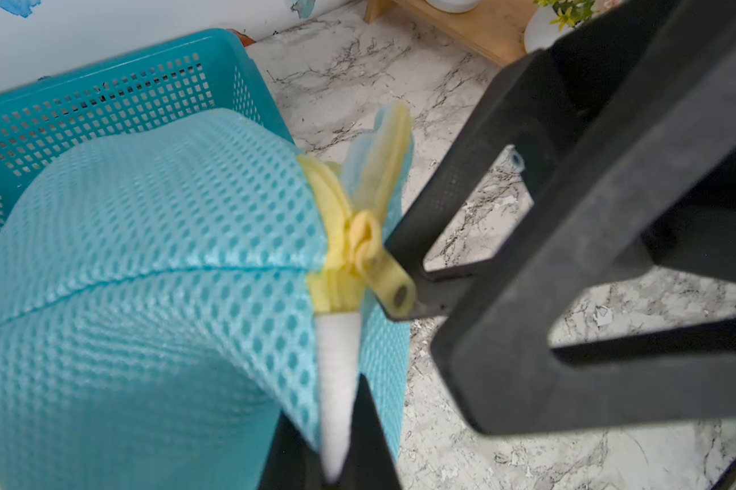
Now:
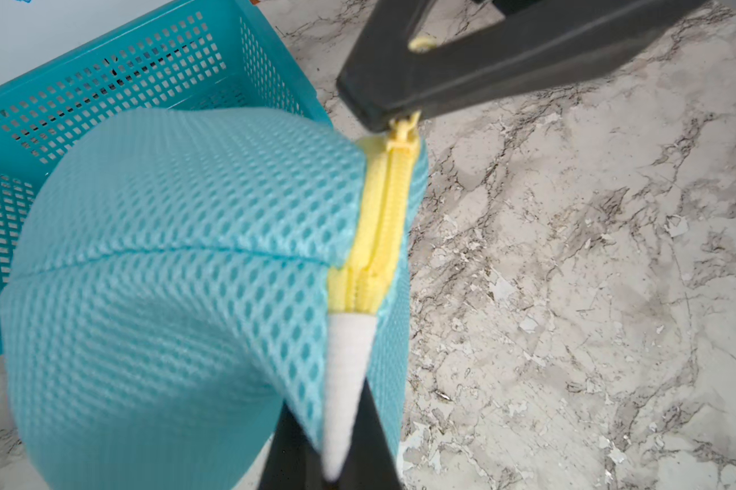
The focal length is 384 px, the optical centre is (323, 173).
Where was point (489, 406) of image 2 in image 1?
[424, 470]
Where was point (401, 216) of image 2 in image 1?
moved
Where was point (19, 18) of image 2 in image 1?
[11, 30]
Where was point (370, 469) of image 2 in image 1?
on the gripper
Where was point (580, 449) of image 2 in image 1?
out of view
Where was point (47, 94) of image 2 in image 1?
[32, 112]
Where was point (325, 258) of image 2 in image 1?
moved
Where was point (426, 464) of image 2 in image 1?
out of view
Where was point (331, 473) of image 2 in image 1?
on the gripper
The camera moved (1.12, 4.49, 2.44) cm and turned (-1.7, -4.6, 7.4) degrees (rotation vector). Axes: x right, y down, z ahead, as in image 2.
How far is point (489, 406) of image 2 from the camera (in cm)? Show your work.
In image 1: (424, 470)
Lens distortion: small, but non-square pixels can throw off triangulation
Estimated depth ≈ 33.6 cm
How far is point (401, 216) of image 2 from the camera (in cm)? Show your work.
In image 1: it moved, so can't triangulate
Estimated depth ≈ 7.7 cm
